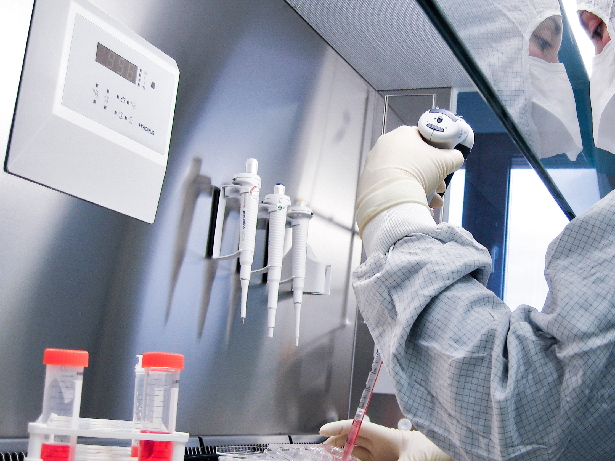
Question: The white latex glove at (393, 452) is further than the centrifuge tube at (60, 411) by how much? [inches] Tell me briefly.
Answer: by 13.4 inches

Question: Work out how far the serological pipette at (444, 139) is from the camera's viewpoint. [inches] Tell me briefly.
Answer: About 37.7 inches.

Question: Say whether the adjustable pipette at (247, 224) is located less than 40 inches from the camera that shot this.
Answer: No.

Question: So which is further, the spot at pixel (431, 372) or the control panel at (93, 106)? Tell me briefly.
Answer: The control panel at (93, 106).

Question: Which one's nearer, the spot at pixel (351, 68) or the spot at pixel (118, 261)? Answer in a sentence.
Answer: That would be the spot at pixel (118, 261).

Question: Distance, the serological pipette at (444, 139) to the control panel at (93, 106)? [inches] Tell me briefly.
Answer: 16.3 inches or so.

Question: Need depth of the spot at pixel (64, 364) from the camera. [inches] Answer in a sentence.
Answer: The depth is 30.9 inches.

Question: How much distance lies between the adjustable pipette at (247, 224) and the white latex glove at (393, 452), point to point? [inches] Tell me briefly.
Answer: About 15.0 inches.

